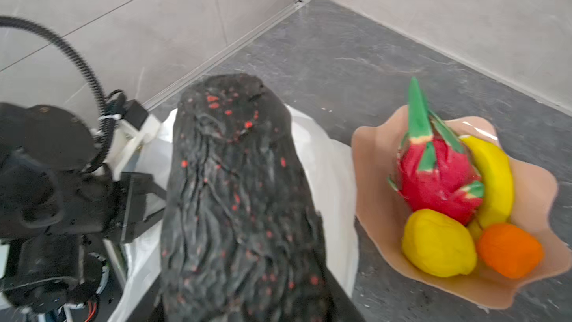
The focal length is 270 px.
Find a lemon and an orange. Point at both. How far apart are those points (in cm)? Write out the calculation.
Lemon: pixel (436, 242), depth ≈ 30.4 cm
Orange: pixel (510, 250), depth ≈ 29.1 cm
Gap across the image ≈ 7.2 cm
Depth gap = 30.4 - 29.1 = 1.3 cm
Distance = sqrt(gap across the image^2 + depth gap^2) = sqrt(7.2^2 + 1.3^2) = 7.3 cm
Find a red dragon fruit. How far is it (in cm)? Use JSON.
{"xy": [439, 185], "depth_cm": 33.3}
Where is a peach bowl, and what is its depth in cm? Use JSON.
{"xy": [487, 288], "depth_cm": 29.6}
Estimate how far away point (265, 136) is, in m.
0.080
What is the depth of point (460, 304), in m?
0.333
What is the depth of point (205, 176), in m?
0.073
